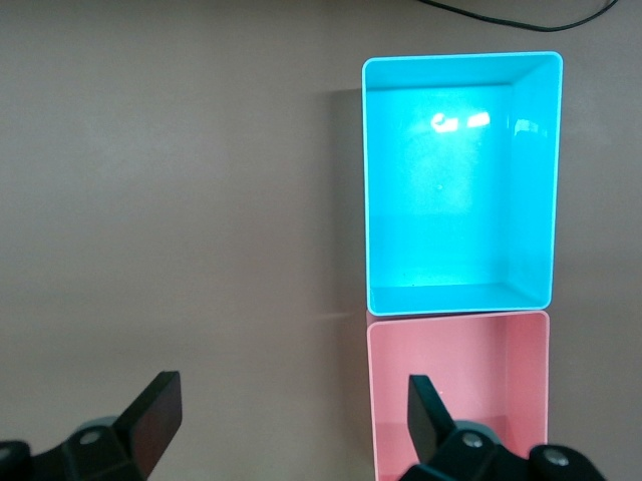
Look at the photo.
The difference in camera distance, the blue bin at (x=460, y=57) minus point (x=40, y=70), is -4.0 inches.
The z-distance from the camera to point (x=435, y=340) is 24.1 inches.
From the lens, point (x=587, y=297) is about 23.7 inches away.
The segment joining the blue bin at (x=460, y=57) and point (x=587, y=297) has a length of 16.5 inches.
